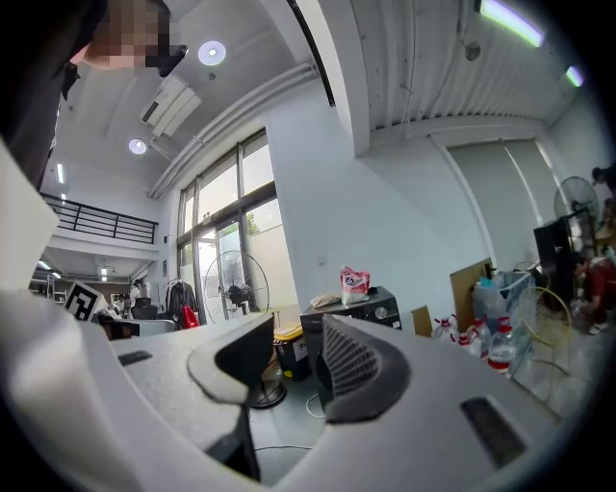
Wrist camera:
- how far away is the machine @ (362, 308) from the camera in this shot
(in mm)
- 747 millimetres
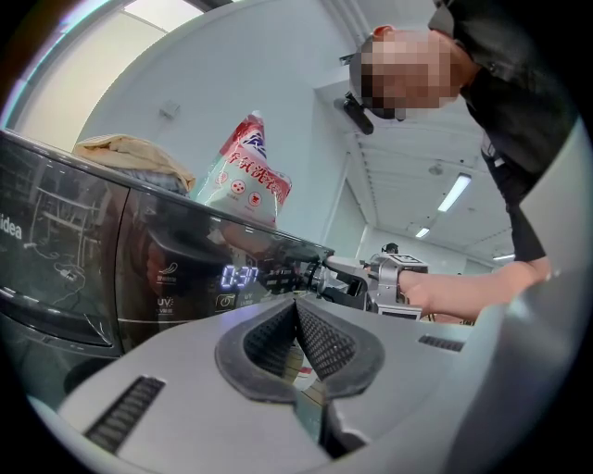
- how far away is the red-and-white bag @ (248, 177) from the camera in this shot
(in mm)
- 215 millimetres
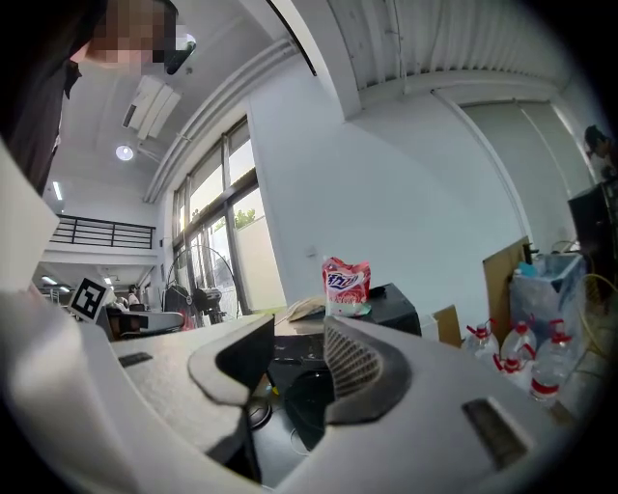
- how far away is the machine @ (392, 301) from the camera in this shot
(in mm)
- 481 millimetres
